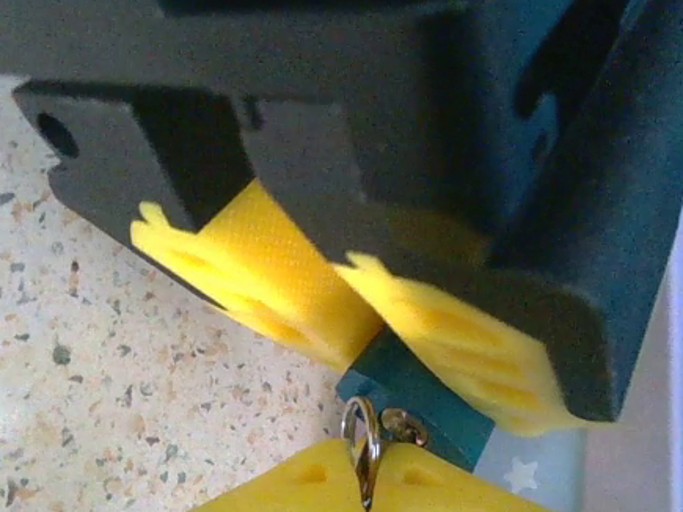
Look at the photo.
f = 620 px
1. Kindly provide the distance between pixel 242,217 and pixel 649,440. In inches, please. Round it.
about 4 inches
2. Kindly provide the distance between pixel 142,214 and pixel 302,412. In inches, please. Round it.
about 4 inches
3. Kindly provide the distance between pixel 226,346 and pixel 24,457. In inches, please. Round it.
about 2 inches
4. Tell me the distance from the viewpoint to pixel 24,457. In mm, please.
about 110 millimetres
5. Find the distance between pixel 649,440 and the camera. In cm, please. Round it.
about 12 centimetres
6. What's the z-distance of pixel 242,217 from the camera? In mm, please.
about 74 millimetres
